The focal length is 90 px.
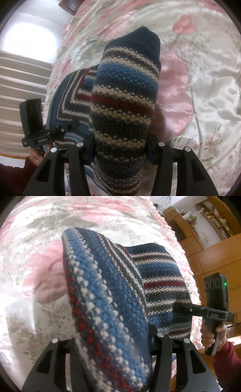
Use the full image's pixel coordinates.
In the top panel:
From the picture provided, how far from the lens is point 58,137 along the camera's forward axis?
0.170 metres

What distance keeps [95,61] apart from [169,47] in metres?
0.272

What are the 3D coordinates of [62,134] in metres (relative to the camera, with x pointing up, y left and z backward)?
(-0.071, 0.130, -0.171)

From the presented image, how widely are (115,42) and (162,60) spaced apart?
0.118 m

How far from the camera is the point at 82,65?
0.382 m

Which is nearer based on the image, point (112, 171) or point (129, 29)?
point (112, 171)

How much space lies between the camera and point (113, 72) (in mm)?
82

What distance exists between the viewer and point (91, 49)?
36.1 centimetres

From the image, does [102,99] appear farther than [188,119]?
No

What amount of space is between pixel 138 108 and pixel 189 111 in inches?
3.90

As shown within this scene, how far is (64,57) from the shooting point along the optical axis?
0.595m

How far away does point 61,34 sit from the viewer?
43.84 inches

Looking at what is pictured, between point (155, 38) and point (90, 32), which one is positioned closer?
point (155, 38)

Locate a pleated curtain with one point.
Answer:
(22, 90)

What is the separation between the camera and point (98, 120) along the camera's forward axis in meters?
0.080

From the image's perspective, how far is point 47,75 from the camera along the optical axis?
1.055 metres

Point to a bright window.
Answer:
(30, 37)

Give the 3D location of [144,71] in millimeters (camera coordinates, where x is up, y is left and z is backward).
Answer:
(31, -23, -86)

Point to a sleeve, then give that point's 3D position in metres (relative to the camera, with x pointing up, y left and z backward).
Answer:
[125, 93], at (0.008, -0.004, -0.079)

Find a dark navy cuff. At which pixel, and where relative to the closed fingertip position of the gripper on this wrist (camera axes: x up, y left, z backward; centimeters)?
(144, 37), offset (11.8, -2.9, 3.6)

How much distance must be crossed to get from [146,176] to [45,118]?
903 millimetres
